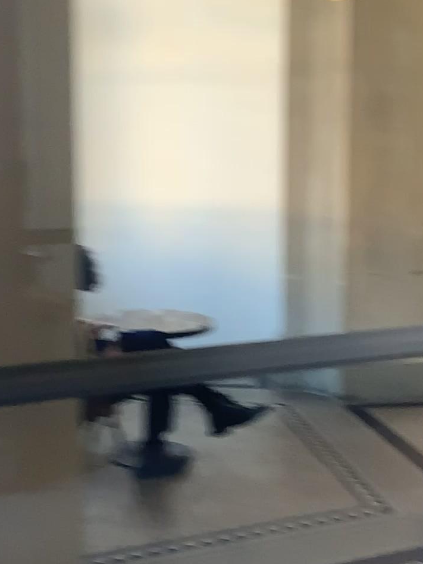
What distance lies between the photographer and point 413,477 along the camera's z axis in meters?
4.73

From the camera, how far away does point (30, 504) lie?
248cm

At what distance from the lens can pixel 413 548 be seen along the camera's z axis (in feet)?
12.9

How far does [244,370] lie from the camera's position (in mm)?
2206

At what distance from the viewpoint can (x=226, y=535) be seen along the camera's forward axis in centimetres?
401

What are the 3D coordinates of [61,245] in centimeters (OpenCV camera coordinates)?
(-40, -10, 252)

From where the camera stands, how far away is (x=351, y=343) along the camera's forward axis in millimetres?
2340

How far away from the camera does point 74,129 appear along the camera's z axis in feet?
8.27

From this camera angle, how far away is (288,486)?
180 inches

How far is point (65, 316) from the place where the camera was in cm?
256
